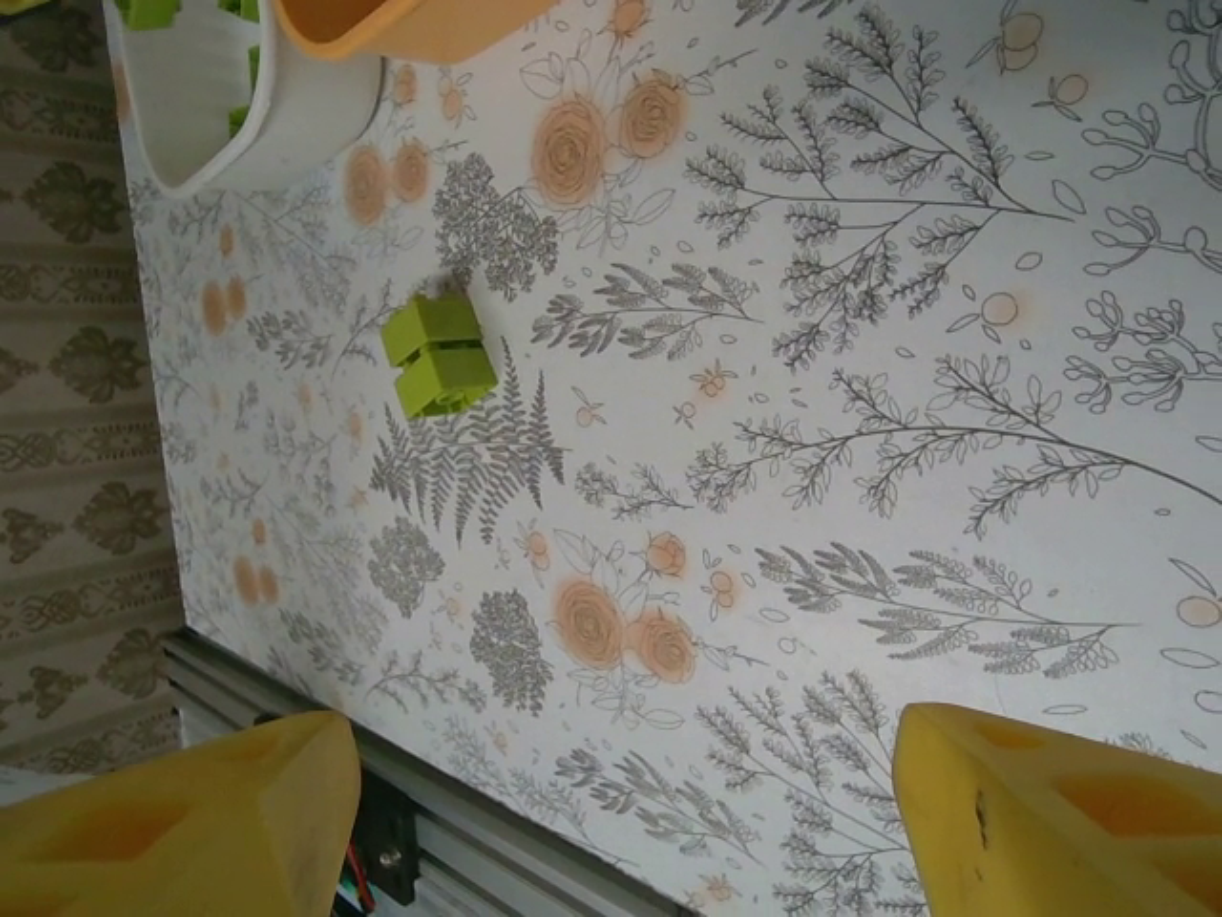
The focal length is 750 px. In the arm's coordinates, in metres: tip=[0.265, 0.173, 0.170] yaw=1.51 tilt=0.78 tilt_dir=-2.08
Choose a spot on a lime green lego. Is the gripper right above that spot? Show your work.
Lime green lego: at (430, 339)
Going straight down, the gripper lands at: (990, 523)
Offset right in the picture ≈ -0.216 m
Offset up in the picture ≈ 0.059 m
Picture right, in the arm's axes = (cos(yaw), sin(yaw)) = (cos(1.51), sin(1.51)) = (0.061, 0.998)
Picture up, in the arm's axes = (-sin(yaw), cos(yaw)) = (-0.998, 0.061)
Move = offset right · picture right + offset up · picture up = -0.216 · (0.061, 0.998) + 0.059 · (-0.998, 0.061) = (-0.072, -0.212) m
Target = tip + move = (0.265, 0.173) + (-0.072, -0.212) = (0.193, -0.039) m
Distance to move = √((-0.072)² + (-0.212)²) = 0.224 m
Lined up (within 0.02 m)? 0.224 ≥ 0.02, so no
